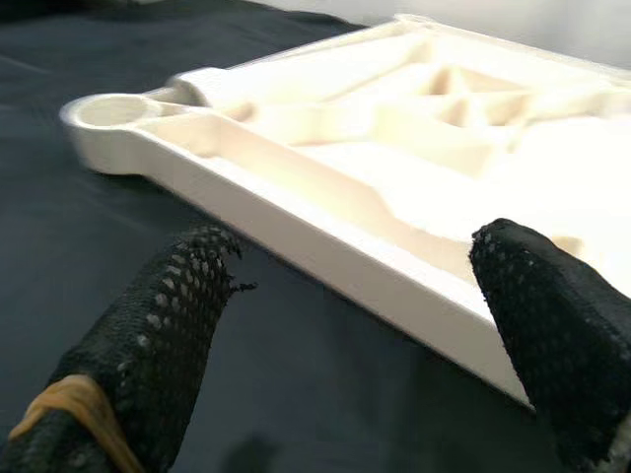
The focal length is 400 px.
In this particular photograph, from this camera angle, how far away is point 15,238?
0.200 meters

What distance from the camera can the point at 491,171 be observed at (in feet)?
0.879

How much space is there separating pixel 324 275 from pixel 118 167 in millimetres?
142

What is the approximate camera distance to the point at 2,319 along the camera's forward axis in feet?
0.547

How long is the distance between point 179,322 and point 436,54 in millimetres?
471

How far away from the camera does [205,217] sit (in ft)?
0.727

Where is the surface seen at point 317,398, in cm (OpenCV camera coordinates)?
(0.1, 6.4, 15.6)

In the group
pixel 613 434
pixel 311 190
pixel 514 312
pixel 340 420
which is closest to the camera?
pixel 613 434

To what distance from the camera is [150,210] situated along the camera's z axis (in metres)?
0.224

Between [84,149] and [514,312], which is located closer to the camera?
[514,312]

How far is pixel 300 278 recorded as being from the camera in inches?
7.76

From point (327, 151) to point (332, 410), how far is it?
177 millimetres

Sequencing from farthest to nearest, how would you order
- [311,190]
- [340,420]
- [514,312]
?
[311,190] → [340,420] → [514,312]

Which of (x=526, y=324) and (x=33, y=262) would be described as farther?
(x=33, y=262)

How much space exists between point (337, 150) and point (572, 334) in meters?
0.232

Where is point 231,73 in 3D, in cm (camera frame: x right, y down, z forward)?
(-5.8, -11.1, 27.4)

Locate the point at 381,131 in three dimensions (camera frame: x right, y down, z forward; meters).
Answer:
(0.048, -0.075, 0.293)

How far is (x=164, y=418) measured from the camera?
63 millimetres

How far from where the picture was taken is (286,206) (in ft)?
0.613

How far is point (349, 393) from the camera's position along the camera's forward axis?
0.519 ft

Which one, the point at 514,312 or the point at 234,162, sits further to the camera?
the point at 234,162

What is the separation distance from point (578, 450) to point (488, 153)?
0.230m

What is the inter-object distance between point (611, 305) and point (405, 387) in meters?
0.114
